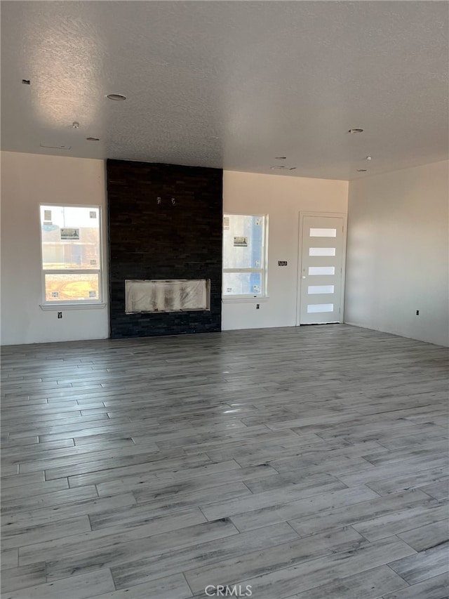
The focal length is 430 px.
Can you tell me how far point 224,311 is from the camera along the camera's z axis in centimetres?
759

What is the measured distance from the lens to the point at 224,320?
761 cm

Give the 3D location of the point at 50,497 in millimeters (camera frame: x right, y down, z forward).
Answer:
(-986, 1119, 2422)

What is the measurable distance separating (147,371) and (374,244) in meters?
4.87

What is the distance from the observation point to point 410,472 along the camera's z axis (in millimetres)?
2734

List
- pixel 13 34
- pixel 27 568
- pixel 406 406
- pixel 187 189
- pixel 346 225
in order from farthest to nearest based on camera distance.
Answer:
pixel 346 225
pixel 187 189
pixel 406 406
pixel 13 34
pixel 27 568

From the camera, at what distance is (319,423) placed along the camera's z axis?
3.52 meters

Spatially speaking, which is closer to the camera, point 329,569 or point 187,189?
point 329,569

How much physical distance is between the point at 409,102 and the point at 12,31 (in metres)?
3.22

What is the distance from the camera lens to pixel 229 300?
7.59 metres

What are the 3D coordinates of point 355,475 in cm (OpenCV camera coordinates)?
(82, 111, 270)

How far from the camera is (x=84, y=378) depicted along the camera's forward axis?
15.3 ft

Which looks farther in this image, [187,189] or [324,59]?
[187,189]

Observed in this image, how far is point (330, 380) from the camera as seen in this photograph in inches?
184

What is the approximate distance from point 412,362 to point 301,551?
407 centimetres

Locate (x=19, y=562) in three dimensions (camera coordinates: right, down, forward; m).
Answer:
(-0.91, 1.18, 1.91)

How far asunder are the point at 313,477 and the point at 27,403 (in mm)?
2658

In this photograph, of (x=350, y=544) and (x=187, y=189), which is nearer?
(x=350, y=544)

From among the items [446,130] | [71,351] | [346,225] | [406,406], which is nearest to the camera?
[406,406]

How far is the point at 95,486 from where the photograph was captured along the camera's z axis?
2.54 metres

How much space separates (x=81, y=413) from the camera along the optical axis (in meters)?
3.68

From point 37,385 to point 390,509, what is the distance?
139 inches

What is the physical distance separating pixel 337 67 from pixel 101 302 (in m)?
4.92
